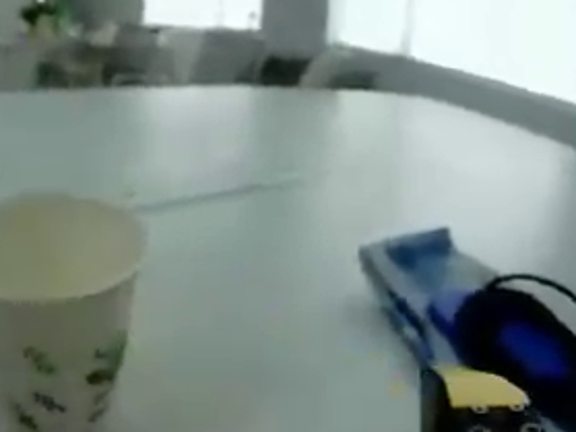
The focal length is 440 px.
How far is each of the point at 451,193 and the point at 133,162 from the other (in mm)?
398

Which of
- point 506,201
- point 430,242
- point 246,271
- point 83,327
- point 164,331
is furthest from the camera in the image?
point 506,201

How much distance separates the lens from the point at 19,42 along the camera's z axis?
2289 mm

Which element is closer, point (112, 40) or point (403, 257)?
point (403, 257)

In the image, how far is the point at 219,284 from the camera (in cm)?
26.5

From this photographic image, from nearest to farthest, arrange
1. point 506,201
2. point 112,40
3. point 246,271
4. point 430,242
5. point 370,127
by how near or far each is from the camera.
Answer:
point 246,271
point 430,242
point 506,201
point 370,127
point 112,40

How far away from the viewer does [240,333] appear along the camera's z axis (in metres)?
0.23

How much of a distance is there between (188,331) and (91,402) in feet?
0.30

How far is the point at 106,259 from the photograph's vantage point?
0.447ft

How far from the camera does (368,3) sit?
2.54 m

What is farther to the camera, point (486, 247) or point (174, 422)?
point (486, 247)

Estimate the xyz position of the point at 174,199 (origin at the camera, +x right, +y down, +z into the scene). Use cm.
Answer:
(-9.8, -1.4, 37.1)

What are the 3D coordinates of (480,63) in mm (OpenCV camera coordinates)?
(1109, -788, 2161)

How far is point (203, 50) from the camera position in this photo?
2.28 m

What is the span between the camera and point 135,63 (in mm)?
2581

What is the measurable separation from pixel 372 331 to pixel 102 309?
0.577 ft

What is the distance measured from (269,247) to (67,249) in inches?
7.82

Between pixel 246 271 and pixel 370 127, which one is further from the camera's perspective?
pixel 370 127

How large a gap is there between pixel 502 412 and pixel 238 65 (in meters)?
2.54

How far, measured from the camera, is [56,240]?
0.14m

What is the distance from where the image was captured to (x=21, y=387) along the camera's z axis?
10.9 cm

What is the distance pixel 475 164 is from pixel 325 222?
50.5cm

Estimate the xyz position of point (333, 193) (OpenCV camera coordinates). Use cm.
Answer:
(4.9, -2.4, 46.8)
